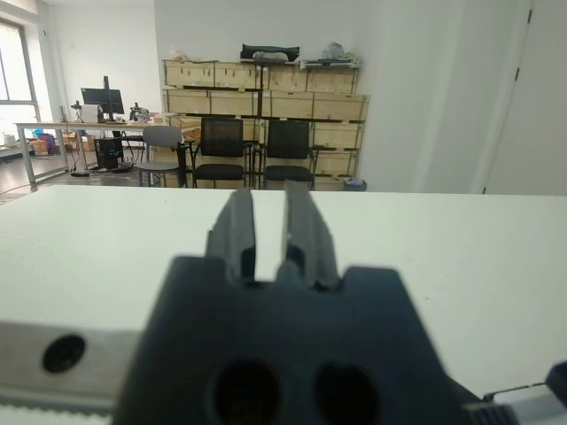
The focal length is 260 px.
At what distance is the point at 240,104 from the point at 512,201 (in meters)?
2.53

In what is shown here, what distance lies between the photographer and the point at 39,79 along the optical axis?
144.87 inches

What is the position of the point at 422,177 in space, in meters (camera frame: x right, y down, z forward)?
(1.694, -0.399, 2.870)

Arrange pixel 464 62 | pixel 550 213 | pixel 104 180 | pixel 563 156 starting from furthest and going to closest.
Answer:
pixel 104 180 → pixel 464 62 → pixel 563 156 → pixel 550 213

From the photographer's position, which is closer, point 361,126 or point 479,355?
point 479,355

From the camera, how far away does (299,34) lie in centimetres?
268.9

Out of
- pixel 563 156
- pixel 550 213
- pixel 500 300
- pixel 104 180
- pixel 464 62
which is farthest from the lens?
pixel 104 180

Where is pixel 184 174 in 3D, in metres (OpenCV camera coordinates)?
(-0.809, -0.379, 2.541)

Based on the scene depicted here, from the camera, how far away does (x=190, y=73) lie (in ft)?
8.79

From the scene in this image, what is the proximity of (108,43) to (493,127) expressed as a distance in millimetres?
4653

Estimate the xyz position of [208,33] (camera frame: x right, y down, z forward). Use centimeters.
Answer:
(-61.8, -188.8, 272.1)

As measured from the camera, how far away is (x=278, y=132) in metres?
2.65

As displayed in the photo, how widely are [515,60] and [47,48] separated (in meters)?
5.55

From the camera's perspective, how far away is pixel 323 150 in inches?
113.72

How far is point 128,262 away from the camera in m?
0.36

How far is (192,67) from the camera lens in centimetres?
266.3

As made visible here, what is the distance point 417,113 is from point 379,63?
643 mm

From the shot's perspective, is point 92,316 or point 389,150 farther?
point 389,150

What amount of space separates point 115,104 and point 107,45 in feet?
2.85

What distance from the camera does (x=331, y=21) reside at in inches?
103.50

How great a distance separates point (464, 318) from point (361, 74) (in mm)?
2996

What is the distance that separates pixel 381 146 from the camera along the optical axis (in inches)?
111.52
